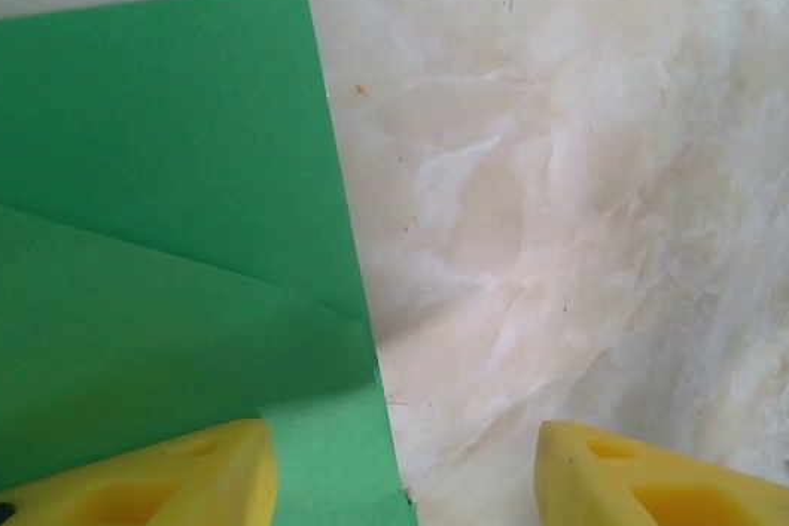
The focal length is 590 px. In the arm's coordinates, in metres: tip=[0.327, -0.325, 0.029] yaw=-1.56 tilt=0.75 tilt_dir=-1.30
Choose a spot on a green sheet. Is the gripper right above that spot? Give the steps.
Green sheet: at (155, 142)
Going straight down, the gripper lands at: (355, 413)
Gap right in the picture ≈ -0.029 m
Gap up in the picture ≈ 0.049 m
Picture right, in the arm's axes = (cos(yaw), sin(yaw)) = (cos(-1.56), sin(-1.56)) = (0.011, -1.000)
Picture up, in the arm's axes = (-sin(yaw), cos(yaw)) = (1.000, 0.011)
Move = gap right × picture right + gap up × picture up = -0.029 × (0.011, -1.000) + 0.049 × (1.000, 0.011) = (0.049, 0.030) m
Target = tip + move = (0.327, -0.325) + (0.049, 0.030) = (0.376, -0.295) m
Distance to move = √(0.049² + 0.030²) = 0.057 m
Lined up (within 0.02 m)? 0.057 ≥ 0.02, so no
